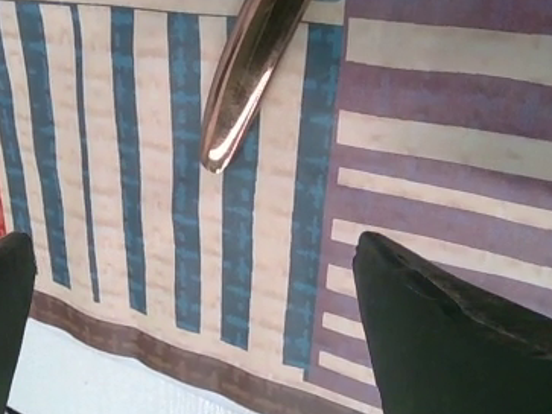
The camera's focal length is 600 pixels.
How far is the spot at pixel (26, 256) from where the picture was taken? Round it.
The spot at pixel (26, 256) is at a depth of 0.14 m.
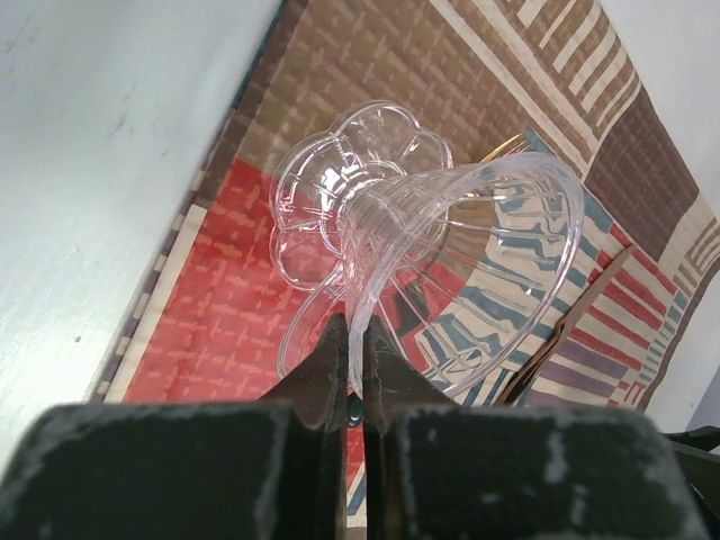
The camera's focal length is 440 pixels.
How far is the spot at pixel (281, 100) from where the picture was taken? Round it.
The spot at pixel (281, 100) is at a depth of 0.18 m.
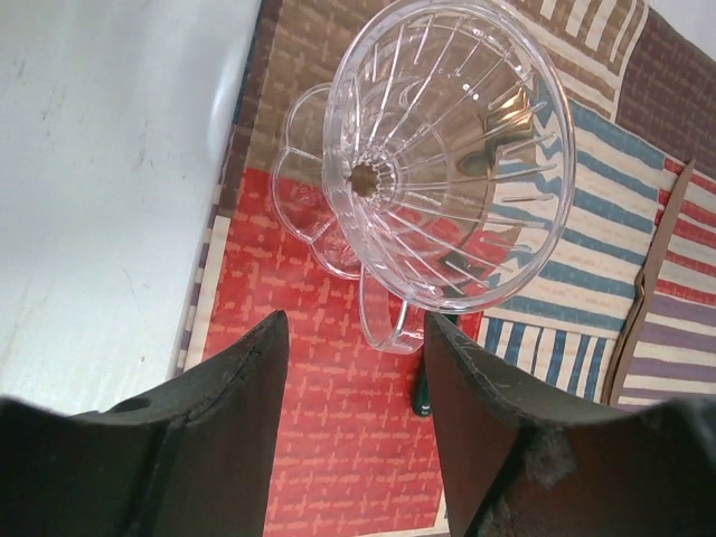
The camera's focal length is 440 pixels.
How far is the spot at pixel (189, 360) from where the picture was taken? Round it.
The spot at pixel (189, 360) is at a depth of 0.19 m.
